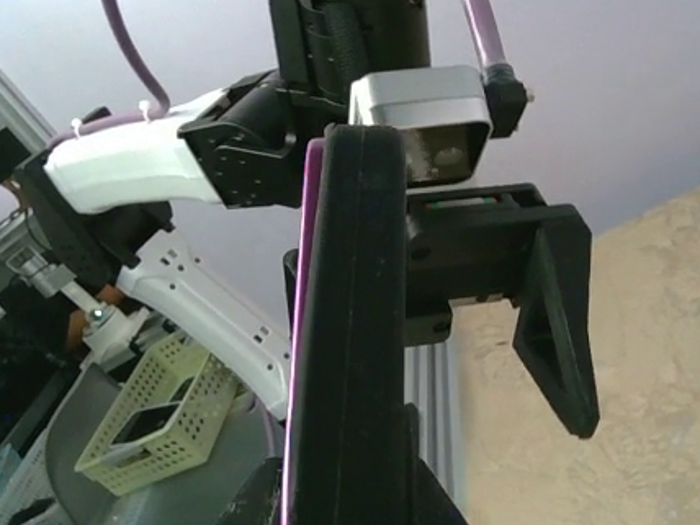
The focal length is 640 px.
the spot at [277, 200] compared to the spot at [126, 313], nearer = The spot at [277, 200].
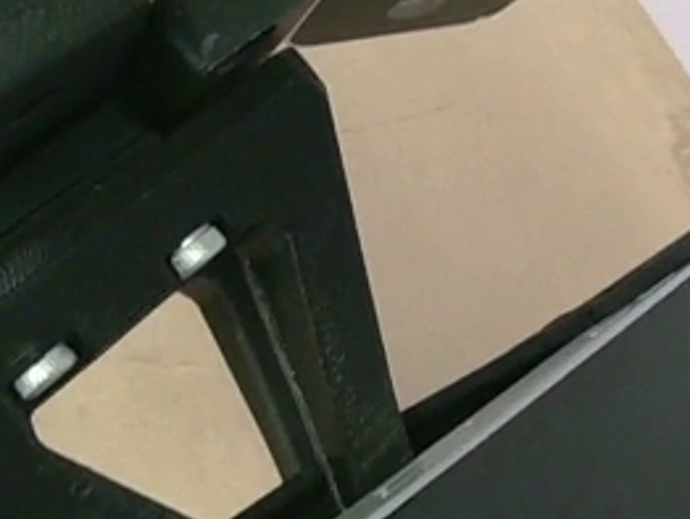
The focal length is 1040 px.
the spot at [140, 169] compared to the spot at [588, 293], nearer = The spot at [140, 169].
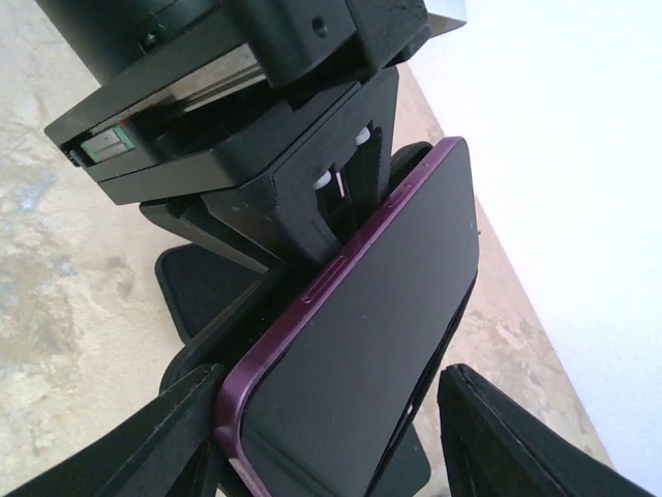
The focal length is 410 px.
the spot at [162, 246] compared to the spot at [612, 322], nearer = The spot at [162, 246].
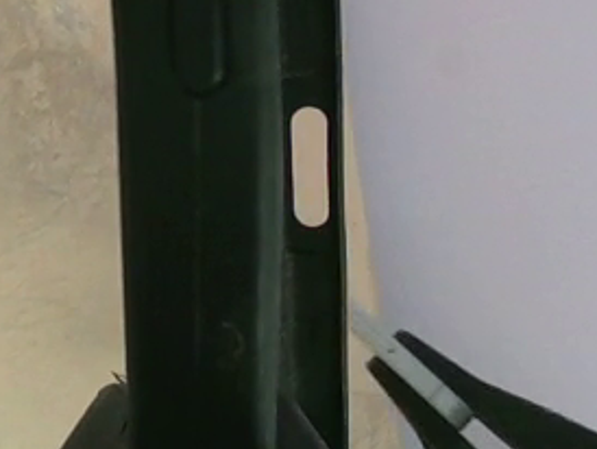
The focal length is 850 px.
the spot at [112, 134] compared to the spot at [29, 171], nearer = The spot at [29, 171].
